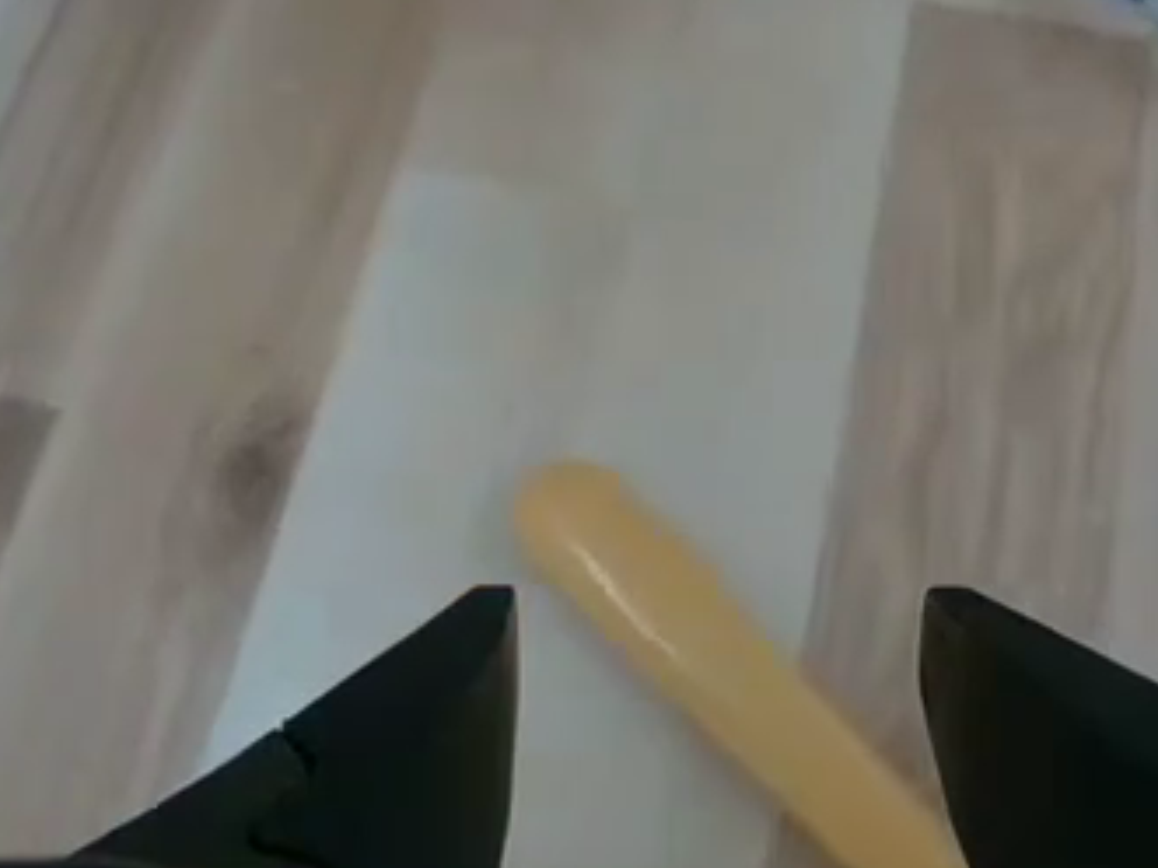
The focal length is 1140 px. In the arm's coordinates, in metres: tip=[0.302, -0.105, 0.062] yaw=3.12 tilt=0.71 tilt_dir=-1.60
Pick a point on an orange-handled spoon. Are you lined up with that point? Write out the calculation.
Orange-handled spoon: at (753, 719)
Spot straight below the gripper: (686, 722)
Error right in the picture ≈ 0.010 m
Error up in the picture ≈ 0.000 m
Picture right, in the arm's axes = (cos(yaw), sin(yaw)) = (cos(3.12), sin(3.12)) = (-1.000, 0.022)
Picture up, in the arm's axes = (-sin(yaw), cos(yaw)) = (-0.022, -1.000)
Move = error right × picture right + error up × picture up = 0.010 × (-1.000, 0.022) + 0.000 × (-0.022, -1.000) = (-0.010, 0.000) m
New position = tip + move = (0.302, -0.105) + (-0.010, 0.000) = (0.292, -0.105) m
Length of the move = √((-0.010)² + 0.000²) = 0.010 m
Lined up (within 0.02 m)? 0.010 < 0.02, so yes
